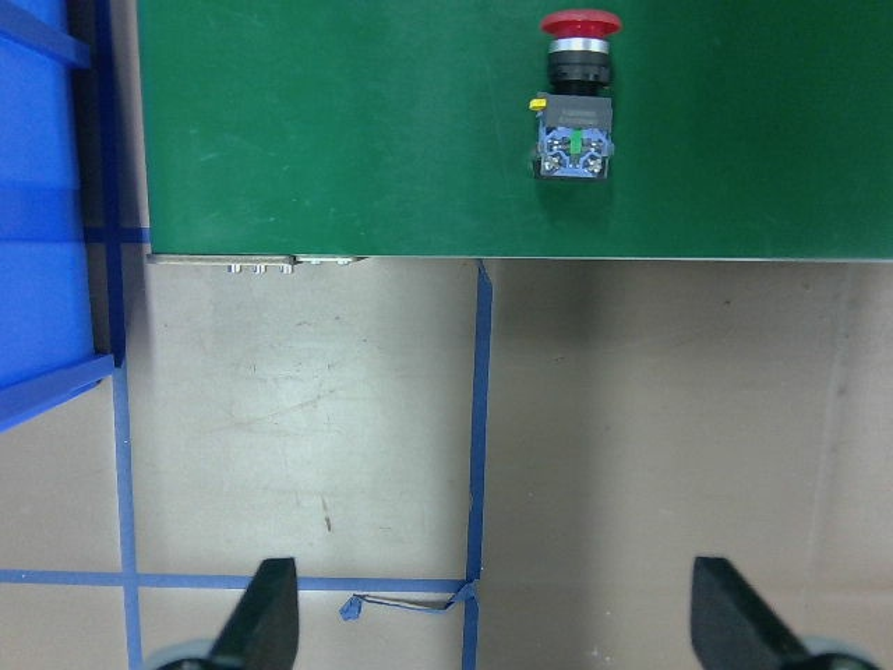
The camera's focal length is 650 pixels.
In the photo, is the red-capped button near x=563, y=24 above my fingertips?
yes

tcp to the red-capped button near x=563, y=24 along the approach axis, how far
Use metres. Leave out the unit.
0.181

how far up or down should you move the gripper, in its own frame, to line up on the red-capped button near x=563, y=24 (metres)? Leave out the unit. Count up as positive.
0.192

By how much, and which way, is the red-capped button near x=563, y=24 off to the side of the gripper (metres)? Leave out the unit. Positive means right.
0.042

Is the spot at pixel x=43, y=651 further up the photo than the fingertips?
no

